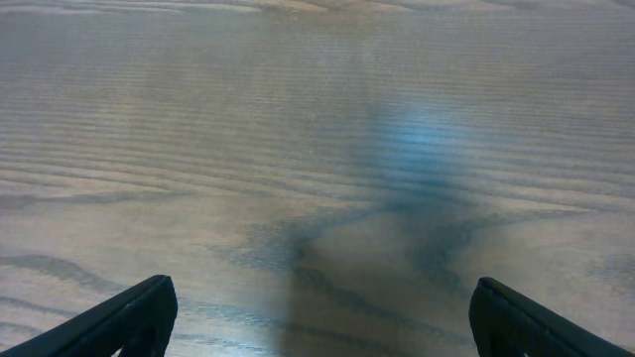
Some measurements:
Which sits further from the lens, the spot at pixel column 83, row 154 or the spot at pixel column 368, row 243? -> spot at pixel column 83, row 154
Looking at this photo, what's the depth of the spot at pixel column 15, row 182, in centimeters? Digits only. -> 23.7
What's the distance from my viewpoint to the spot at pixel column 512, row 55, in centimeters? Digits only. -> 25.2
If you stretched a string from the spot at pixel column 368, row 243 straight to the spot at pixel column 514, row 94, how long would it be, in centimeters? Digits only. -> 15.7
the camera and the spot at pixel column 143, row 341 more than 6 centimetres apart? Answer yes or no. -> Yes.
